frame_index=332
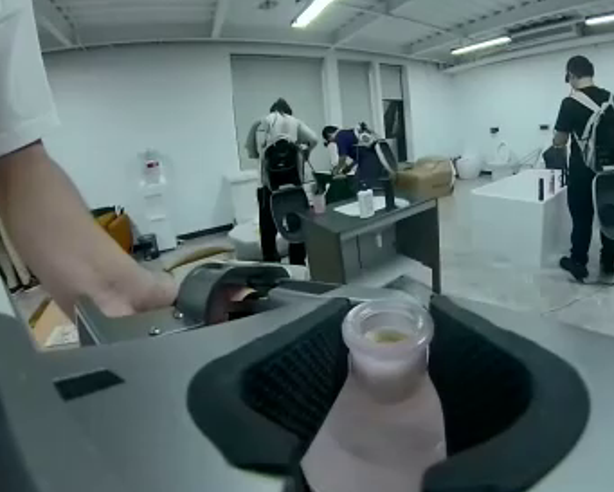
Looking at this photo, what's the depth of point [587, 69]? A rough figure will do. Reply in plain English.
Close to 0.9 metres.
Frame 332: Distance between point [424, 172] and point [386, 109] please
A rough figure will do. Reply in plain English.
approx 1.7 metres
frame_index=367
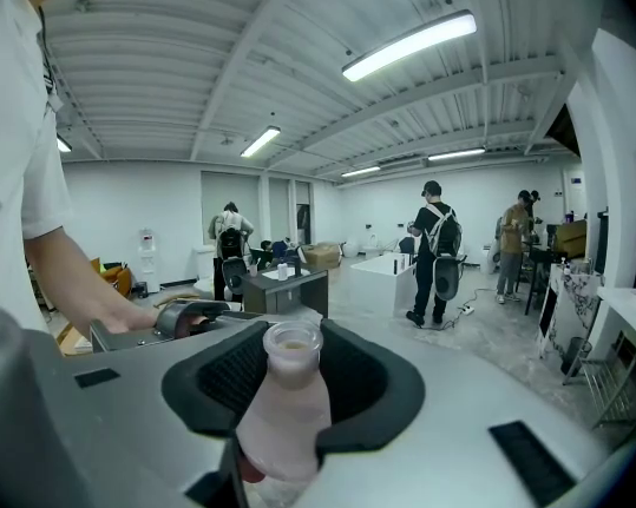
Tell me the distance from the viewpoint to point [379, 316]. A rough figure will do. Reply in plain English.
I'd estimate 2.4 metres.
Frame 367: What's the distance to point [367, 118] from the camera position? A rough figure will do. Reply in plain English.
The depth is 2.2 metres.
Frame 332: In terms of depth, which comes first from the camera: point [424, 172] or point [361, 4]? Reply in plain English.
Point [361, 4] is in front.
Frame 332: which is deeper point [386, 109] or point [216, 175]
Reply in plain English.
Point [386, 109] lies farther out.
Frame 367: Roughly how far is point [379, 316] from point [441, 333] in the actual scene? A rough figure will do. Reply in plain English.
About 0.8 metres.
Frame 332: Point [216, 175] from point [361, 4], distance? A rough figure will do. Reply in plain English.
It comes to 3.1 metres.
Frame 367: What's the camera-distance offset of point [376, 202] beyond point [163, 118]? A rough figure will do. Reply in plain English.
By about 4.1 metres.
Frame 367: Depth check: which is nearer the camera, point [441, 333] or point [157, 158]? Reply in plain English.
The nearer one is point [441, 333].
